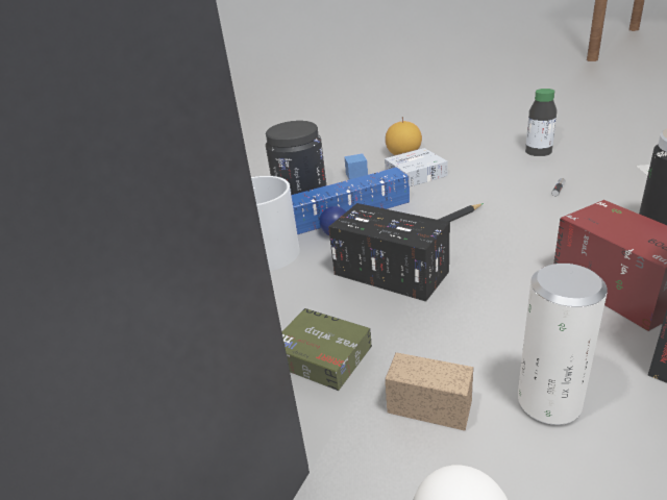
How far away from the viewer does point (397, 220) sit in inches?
24.84

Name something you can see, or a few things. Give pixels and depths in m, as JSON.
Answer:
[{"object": "box", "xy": [391, 250], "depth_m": 0.599}, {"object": "bottle", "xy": [541, 124], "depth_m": 0.885}]

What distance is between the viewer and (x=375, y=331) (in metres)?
0.575

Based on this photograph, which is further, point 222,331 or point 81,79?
point 222,331

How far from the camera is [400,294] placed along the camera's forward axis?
0.625 m

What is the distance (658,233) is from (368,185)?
374 millimetres

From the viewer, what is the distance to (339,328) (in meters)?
0.545

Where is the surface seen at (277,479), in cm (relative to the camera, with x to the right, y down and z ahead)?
(-4.1, 16.7, 38.9)

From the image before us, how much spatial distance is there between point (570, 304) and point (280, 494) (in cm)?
25.3

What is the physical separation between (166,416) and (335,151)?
2.667 feet

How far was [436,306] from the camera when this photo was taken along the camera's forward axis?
0.600 metres

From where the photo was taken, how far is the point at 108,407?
23.4 centimetres

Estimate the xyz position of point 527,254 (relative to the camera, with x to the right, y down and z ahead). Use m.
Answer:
(0.244, 0.006, 0.669)

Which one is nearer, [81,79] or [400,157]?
[81,79]

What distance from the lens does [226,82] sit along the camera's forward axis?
0.267 metres

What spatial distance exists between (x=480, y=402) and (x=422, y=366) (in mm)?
68

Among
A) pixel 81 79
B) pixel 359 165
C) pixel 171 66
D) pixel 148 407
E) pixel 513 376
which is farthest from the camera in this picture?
pixel 359 165

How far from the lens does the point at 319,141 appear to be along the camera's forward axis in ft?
2.633
